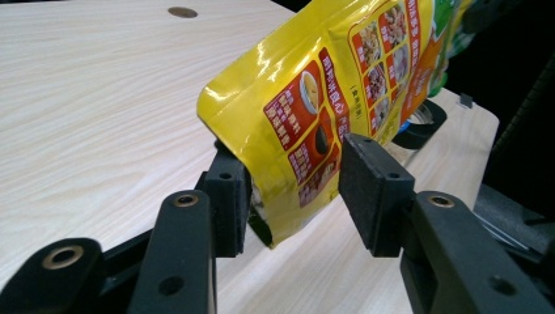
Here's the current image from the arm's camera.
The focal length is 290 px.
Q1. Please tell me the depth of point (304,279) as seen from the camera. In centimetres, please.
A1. Somewhere near 20cm.

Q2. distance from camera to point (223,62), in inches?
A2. Estimated at 16in.

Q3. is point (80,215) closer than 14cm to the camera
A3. no

